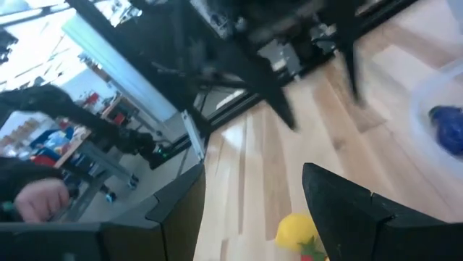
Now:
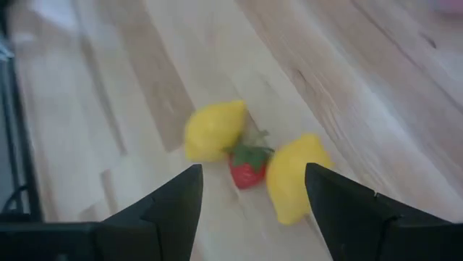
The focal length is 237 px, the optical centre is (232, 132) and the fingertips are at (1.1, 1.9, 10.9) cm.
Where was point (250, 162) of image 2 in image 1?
[314, 257]
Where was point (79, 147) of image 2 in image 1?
[216, 220]
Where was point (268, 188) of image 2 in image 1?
out of view
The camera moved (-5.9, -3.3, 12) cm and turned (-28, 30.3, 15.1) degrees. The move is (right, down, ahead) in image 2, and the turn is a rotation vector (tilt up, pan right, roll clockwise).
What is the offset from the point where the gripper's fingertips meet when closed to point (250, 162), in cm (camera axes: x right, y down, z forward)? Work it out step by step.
Same point in image 1: (314, 257)
Lens distortion: small
Corrected for the turn = (314, 257) rotated by (28, -30.3, -15.1) degrees = (193, 122)
Shift in x = 193 - 250 = -57 px
Pixels from centre = 193 - 232 = -39 px
Depth = (focal length * move right - pixels from centre * move ahead) / shift = (237 * (-5.9) - (-39) * 12) / (-57) = (-1398.3 - (-468)) / (-57) = -930.3 / (-57) = 16.3 cm
Right of the camera = (x - centre x) * depth / focal length = (250 - 232) * 16.3 / 237 = 1.2 cm
Down from the camera = (y - centre y) * depth / focal length = (162 - 132) * 16.3 / 237 = 2.1 cm
Offset = (right, down, depth) - fingertips = (1.2, 2.1, 16.3) - (1.1, 1.9, 10.9) = (0.1, 0.2, 5.4) cm
Would the fingertips close on that exact spot? no
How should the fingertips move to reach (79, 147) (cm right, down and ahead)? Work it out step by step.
Same point in image 1: (216, 220)
Lens distortion: small
Corrected for the turn = (216, 220) rotated by (28, -30.3, -15.1) degrees = (89, 123)
Shift in y = 123 - 147 = -24 px
Pixels from centre = 123 - 132 = -9 px
Depth = (focal length * move down - pixels from centre * move ahead) / shift = (237 * (-3.3) - (-9) * 12) / (-24) = (-782.1 - (-108)) / (-24) = -674.1 / (-24) = 28.1 cm
Right of the camera: about -18.4 cm
Down from the camera: about 1.8 cm
Offset = (right, down, depth) - fingertips = (-18.4, 1.8, 28.1) - (1.1, 1.9, 10.9) = (-19.5, -0.1, 17.2) cm
Would the fingertips close on that exact spot? no
